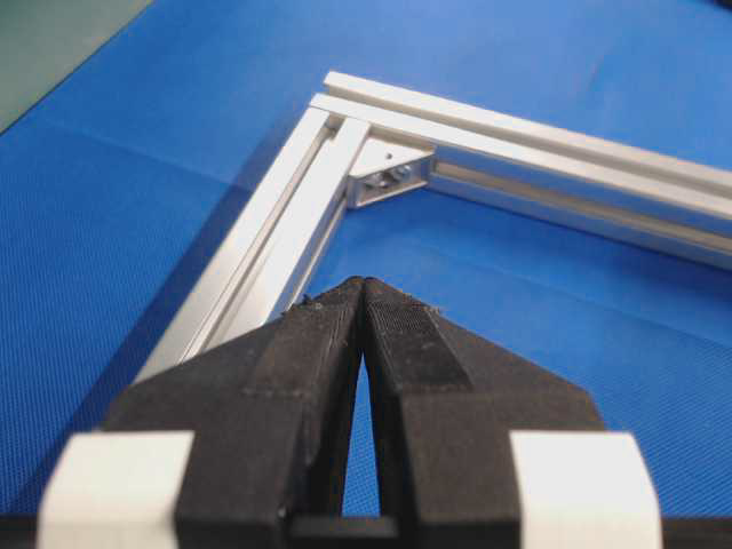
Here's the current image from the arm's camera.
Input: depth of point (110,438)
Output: 6.8 cm.
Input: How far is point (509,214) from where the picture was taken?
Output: 32.1 cm.
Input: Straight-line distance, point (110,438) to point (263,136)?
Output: 29.0 cm.
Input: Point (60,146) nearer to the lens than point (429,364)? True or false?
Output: False.
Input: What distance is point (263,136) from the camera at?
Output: 34.6 cm.
